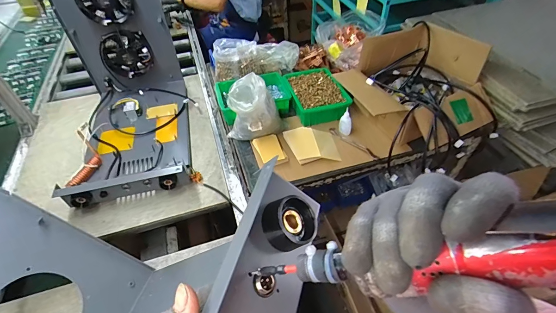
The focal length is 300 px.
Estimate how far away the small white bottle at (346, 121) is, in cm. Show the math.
Endpoints: (347, 107), (345, 136)
Actual size ≈ 9.2 cm
Size in pixels = √((347 − 345)² + (136 − 107)²) = 29 px
Depth = focal length × actual size / size in pixels = 300 × 9.2 / 29 = 95.2 cm
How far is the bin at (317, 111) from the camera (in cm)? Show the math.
Endpoints: (311, 69), (329, 122)
Actual size ≈ 20.3 cm
Size in pixels = √((329 − 311)² + (122 − 69)²) = 56 px
Depth = focal length × actual size / size in pixels = 300 × 20.3 / 56 = 108.8 cm
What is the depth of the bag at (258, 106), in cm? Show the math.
Endpoints: (250, 72), (250, 140)
Actual size ≈ 21.2 cm
Size in pixels = 140 − 72 = 68 px
Depth = focal length × actual size / size in pixels = 300 × 21.2 / 68 = 93.5 cm
